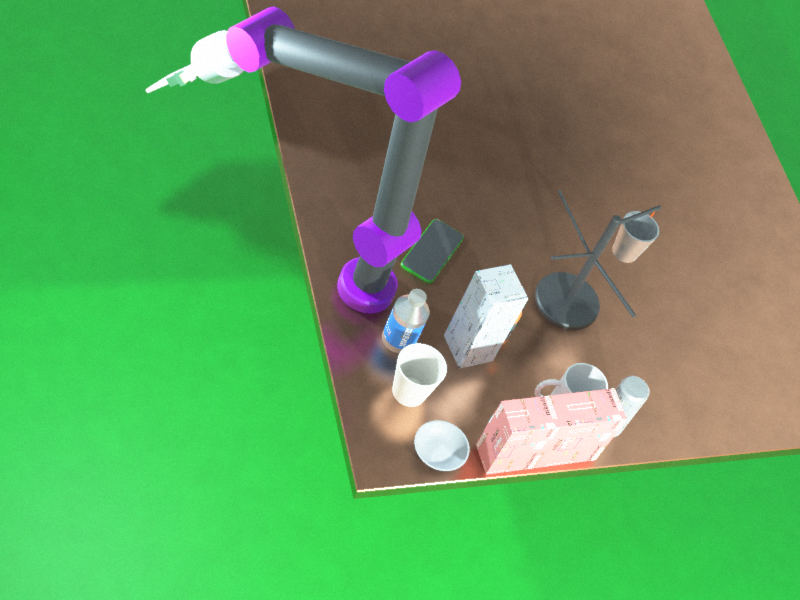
The estimated distance from the bowl @ (442, 445) to the spot at pixel (502, 490) is 1.02 m.
The distance between the camera and the bowl @ (442, 445) comes out to 2.31 m.
The camera sees the cup @ (634, 237) at a depth of 2.38 m.
